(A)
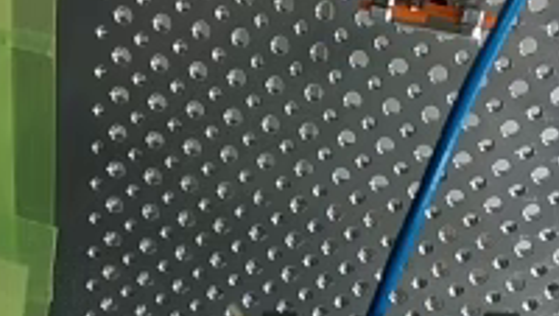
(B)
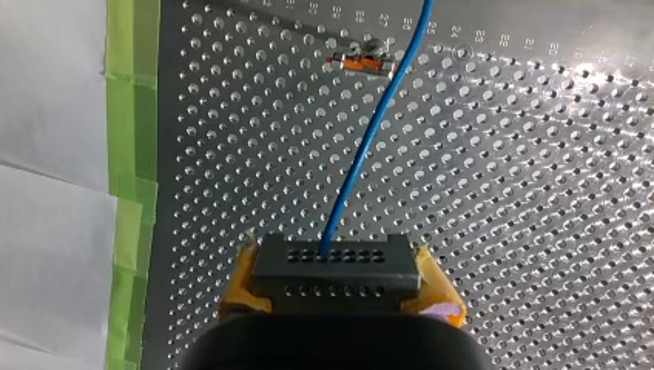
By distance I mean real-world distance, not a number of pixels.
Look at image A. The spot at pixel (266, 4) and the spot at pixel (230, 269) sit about 14.3 centimeters from each other.
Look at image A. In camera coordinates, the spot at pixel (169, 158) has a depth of 45.6 centimeters.
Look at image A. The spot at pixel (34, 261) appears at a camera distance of 49.0 centimeters.
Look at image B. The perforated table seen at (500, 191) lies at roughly 42.4 centimeters from the camera.
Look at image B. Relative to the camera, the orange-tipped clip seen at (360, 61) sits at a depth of 24.7 centimeters.
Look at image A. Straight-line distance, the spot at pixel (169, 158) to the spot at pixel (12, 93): 8.8 centimeters.
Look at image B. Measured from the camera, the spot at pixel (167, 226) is 48.3 centimeters away.
